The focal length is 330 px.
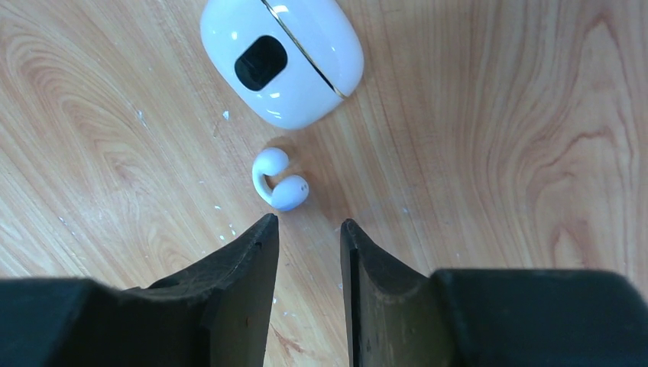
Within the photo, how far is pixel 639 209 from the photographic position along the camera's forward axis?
13.5cm

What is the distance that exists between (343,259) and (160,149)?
3.83 inches

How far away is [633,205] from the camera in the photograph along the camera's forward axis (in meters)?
0.135

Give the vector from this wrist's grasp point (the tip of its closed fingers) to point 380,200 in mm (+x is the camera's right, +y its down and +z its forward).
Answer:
(33, -9, 0)

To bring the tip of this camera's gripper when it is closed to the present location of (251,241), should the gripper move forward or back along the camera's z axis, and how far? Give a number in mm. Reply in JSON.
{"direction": "back", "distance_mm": 40}

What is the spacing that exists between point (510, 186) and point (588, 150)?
3.1 cm

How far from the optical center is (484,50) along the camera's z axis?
116 millimetres

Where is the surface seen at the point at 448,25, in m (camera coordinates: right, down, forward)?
(0.045, -0.055, 0.114)

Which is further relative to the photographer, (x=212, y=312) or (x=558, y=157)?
(x=558, y=157)

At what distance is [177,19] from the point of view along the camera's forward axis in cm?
12.5

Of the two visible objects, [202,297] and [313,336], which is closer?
[202,297]

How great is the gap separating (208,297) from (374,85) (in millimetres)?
97

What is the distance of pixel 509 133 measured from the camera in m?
0.128

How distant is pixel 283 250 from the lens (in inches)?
6.65

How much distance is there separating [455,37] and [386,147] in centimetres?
4.7

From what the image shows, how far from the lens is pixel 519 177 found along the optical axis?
13.6cm

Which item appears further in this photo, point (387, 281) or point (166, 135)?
point (166, 135)

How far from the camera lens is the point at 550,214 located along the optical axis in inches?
5.56

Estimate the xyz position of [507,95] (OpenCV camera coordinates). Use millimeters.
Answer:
(70, -32, 122)

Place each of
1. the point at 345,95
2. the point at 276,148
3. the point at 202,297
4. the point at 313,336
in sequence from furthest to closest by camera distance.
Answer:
1. the point at 313,336
2. the point at 276,148
3. the point at 345,95
4. the point at 202,297

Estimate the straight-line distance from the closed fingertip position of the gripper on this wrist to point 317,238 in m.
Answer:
0.017

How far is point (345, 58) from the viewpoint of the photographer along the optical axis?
103 millimetres

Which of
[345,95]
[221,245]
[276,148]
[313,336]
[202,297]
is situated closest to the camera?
[202,297]

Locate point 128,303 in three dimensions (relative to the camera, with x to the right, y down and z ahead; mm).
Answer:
(-24, 15, 41)

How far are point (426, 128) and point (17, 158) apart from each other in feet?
0.651

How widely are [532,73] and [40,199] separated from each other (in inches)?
9.44

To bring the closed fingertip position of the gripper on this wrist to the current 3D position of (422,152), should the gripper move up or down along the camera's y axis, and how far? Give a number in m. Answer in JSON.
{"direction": "up", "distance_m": 0.030}
